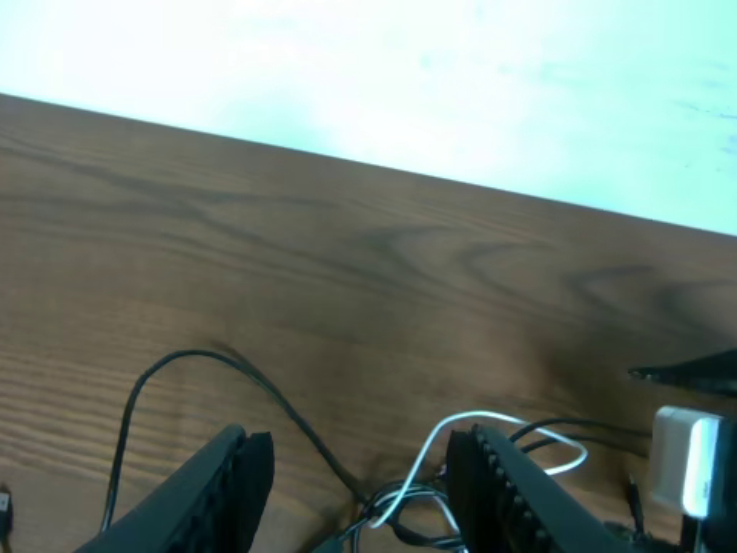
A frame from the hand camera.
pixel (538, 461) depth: 15.8 inches
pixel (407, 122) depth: 19.4 inches
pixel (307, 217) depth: 19.7 inches
